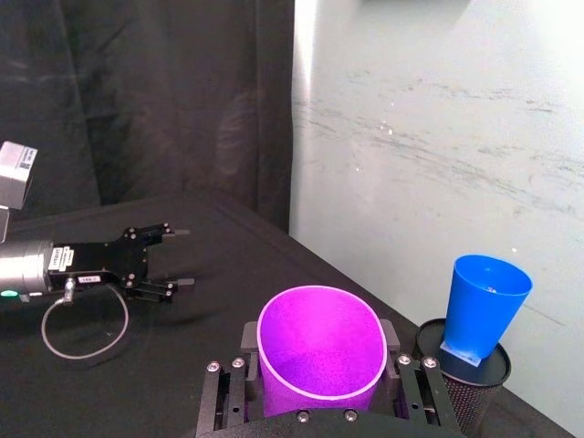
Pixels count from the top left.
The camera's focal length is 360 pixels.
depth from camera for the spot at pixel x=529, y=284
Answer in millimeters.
Approximately 303 millimeters.
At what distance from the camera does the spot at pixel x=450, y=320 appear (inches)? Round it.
13 inches.
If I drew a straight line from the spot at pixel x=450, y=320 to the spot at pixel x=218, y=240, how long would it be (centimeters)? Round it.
About 46 centimeters, straight-line.
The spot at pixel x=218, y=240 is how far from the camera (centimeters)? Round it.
69 centimeters, roughly.
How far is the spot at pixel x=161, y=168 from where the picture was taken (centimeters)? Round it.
The camera is 86 centimeters from the spot at pixel x=161, y=168.
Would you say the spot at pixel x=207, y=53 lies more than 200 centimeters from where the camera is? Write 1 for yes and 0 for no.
0
